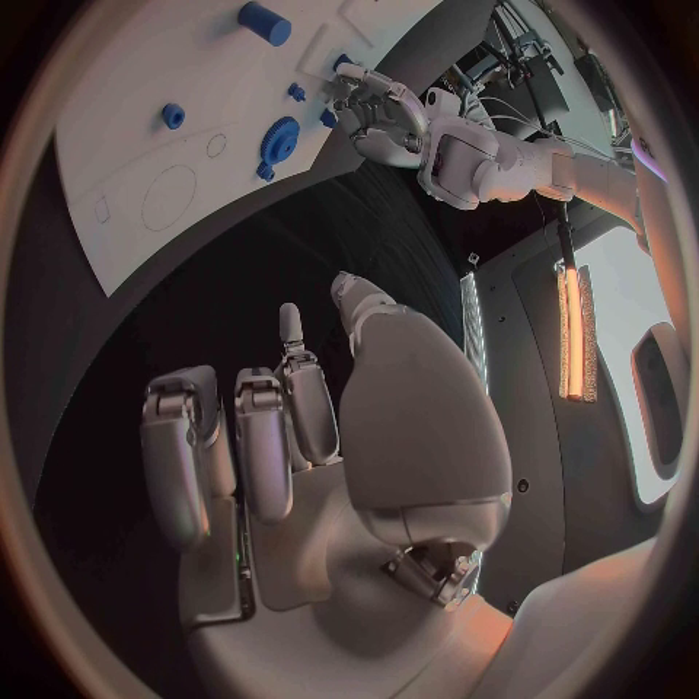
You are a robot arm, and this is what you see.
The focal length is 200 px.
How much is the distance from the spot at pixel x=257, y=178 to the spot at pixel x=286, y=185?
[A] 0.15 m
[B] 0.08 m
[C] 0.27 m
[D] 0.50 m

[A] 0.15 m

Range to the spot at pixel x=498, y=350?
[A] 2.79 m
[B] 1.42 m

[B] 1.42 m

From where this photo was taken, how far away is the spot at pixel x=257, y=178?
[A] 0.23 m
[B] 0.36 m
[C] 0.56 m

[A] 0.23 m

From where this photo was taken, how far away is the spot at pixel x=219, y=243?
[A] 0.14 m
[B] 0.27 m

[B] 0.27 m

